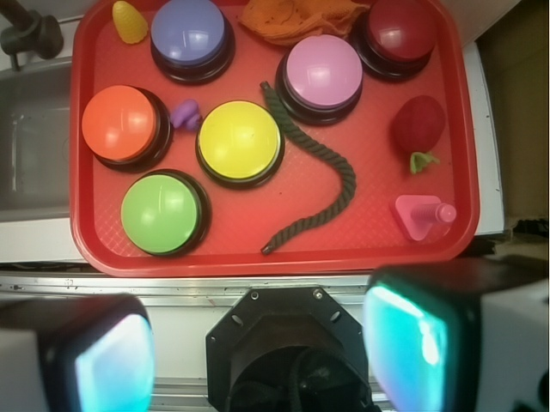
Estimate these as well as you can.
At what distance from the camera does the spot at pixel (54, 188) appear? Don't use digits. Twenty-nine centimetres
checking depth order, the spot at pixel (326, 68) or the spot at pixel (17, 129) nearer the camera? The spot at pixel (326, 68)
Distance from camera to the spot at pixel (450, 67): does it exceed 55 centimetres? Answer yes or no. No
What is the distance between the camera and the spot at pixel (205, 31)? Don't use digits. Twenty-six centimetres
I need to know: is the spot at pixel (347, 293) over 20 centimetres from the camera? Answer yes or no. Yes
